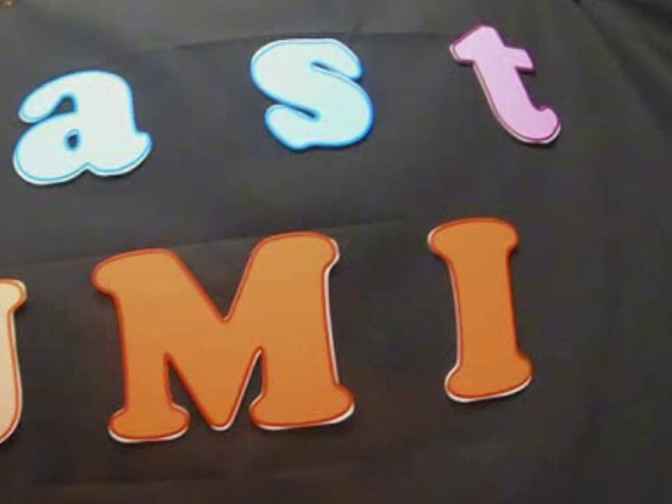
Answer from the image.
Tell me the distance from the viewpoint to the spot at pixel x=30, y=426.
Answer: approx. 75.0 centimetres
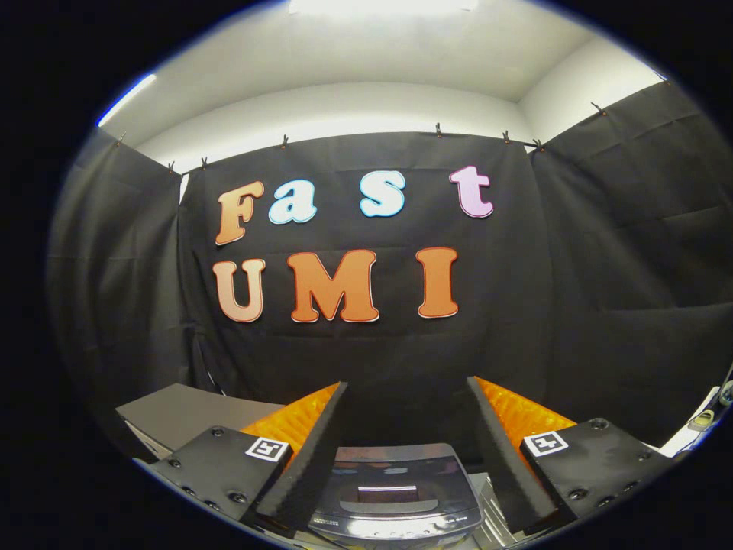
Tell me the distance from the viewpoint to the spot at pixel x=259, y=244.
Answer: approx. 107.3 centimetres
